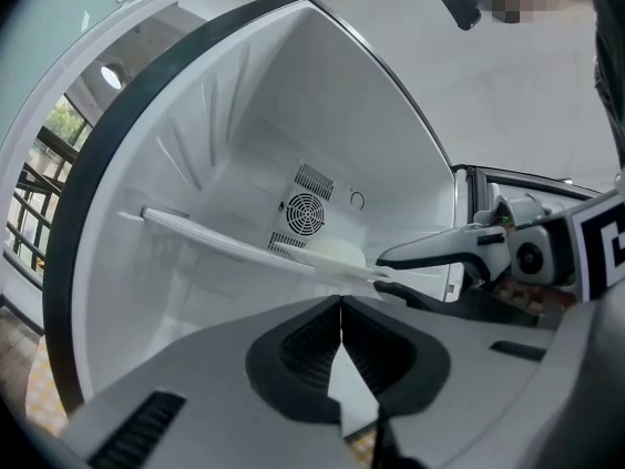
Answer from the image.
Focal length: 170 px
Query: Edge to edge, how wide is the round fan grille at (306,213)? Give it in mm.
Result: About 77 mm.
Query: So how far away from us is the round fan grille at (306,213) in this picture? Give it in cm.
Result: The camera is 31.9 cm from the round fan grille at (306,213).
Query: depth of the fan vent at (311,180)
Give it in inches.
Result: About 13.1 in from the camera.
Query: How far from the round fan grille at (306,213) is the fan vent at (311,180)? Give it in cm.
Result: Looks like 6.9 cm.
